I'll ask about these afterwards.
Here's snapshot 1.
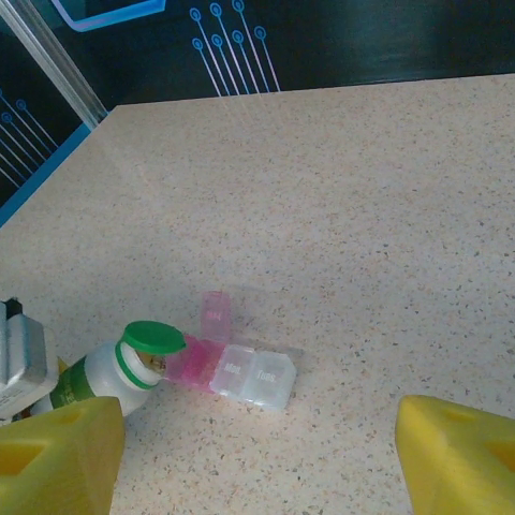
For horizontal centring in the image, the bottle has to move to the right.
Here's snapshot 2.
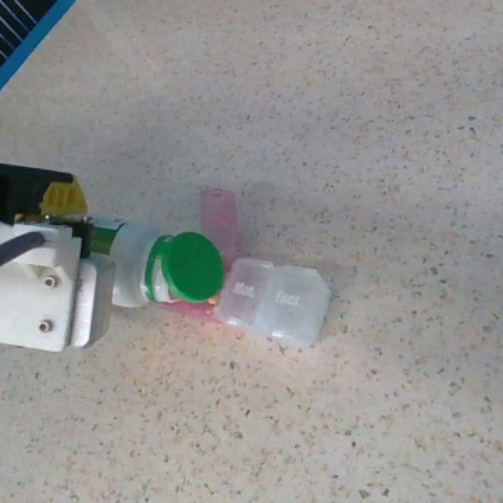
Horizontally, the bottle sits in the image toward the left.
